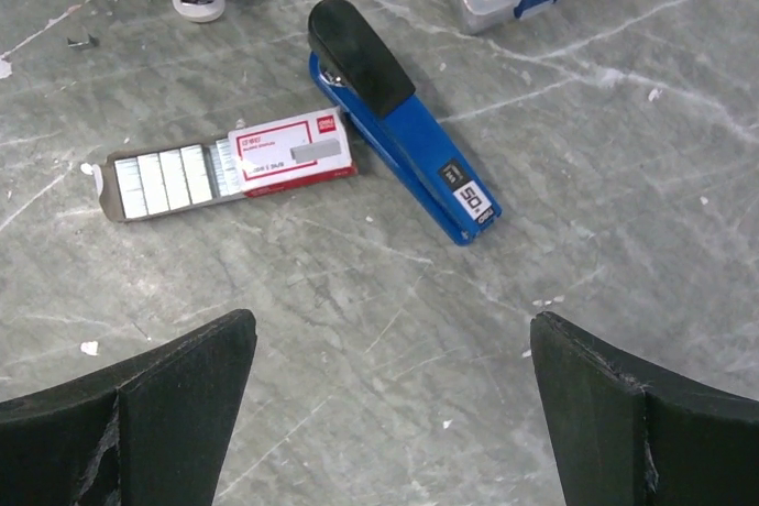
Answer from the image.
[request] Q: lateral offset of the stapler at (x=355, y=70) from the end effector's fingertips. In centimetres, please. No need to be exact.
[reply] About 2 cm left.
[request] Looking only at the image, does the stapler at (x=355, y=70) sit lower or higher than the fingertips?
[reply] In the image, the stapler at (x=355, y=70) appears higher than the fingertips.
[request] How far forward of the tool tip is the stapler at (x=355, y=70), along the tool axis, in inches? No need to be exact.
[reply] That'd be 6 in.
